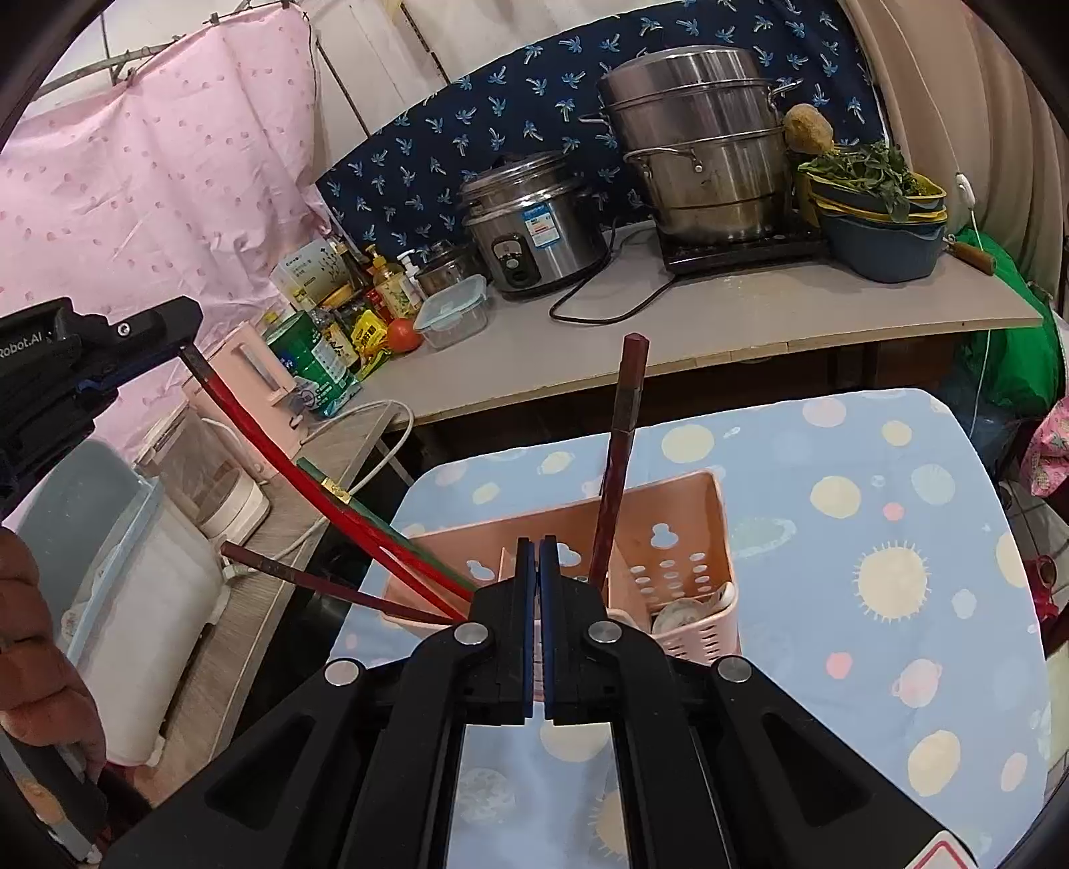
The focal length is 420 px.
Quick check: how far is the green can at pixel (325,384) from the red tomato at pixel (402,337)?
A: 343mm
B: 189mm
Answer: B: 189mm
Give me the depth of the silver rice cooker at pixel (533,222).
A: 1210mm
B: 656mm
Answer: B: 656mm
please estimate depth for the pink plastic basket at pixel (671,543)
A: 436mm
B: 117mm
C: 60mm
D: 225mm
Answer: D: 225mm
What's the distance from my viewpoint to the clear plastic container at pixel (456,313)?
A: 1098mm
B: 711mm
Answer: B: 711mm
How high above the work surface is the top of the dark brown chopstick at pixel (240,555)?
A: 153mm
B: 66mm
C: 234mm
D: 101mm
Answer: C: 234mm
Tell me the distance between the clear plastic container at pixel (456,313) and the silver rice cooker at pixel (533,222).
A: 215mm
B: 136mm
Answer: A: 215mm
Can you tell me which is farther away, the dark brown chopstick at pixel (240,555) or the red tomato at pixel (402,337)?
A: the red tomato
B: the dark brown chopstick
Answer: A: the red tomato
